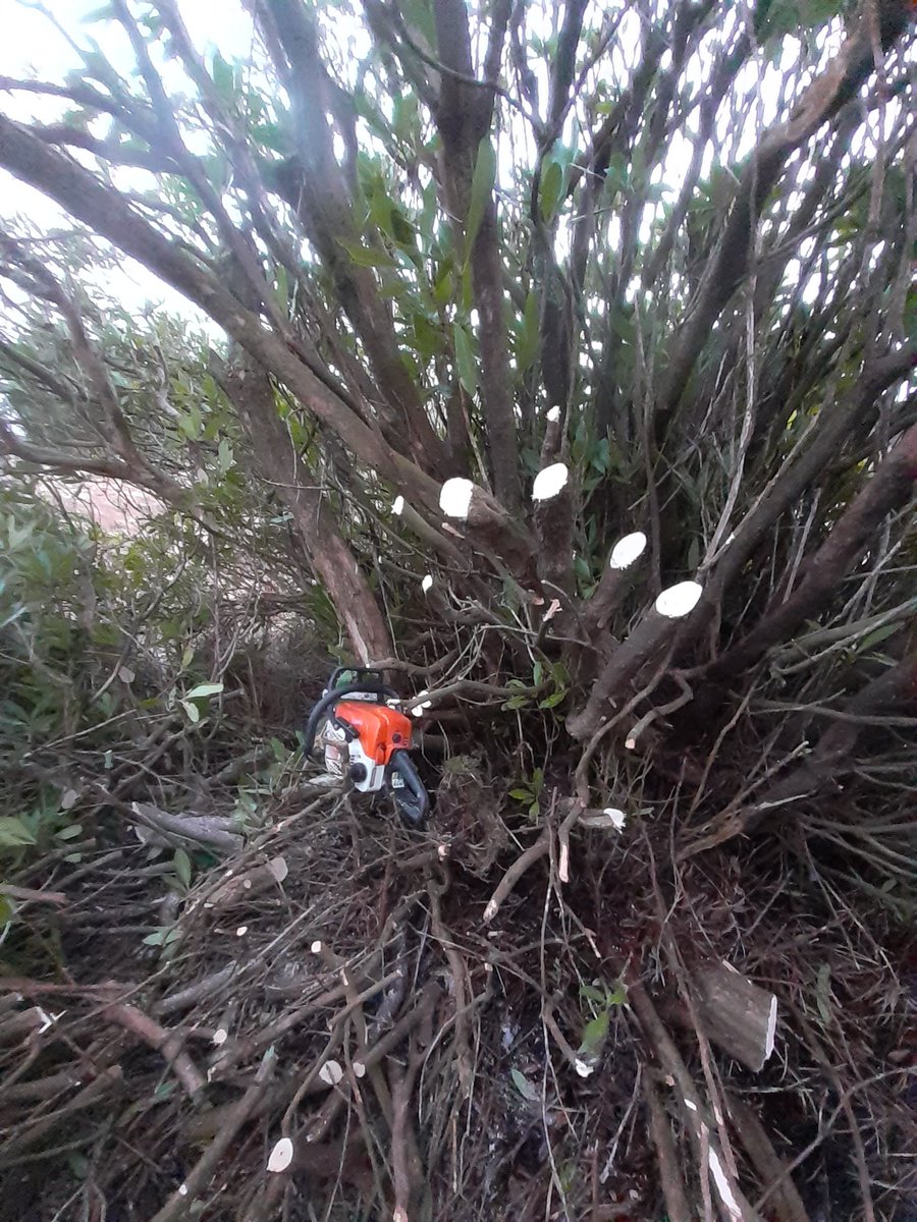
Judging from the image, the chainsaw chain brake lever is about 0.6 feet long.
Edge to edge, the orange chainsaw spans 0.7 feet.
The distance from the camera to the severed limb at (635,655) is 5.1 feet.
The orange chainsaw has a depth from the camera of 5.9 feet.
